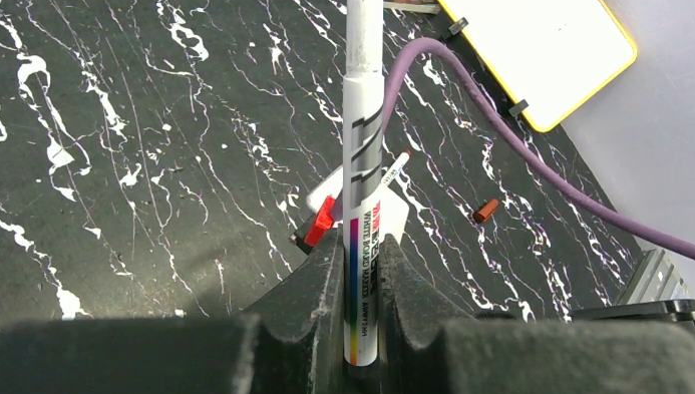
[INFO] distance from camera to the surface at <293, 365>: 0.047 m.
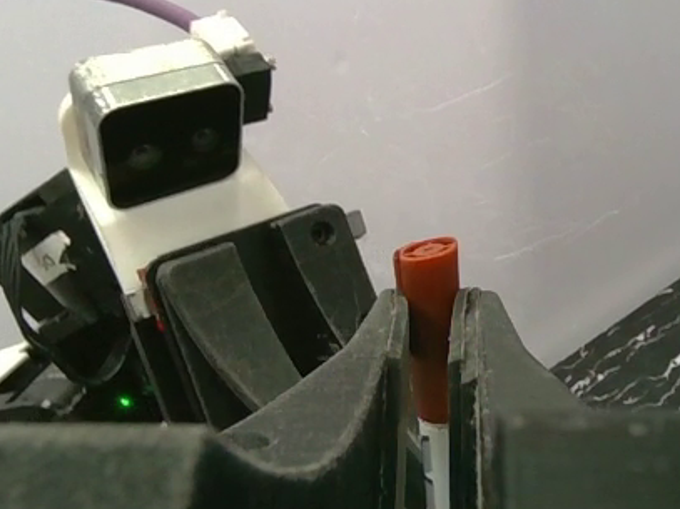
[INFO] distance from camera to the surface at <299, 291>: 0.228 m.
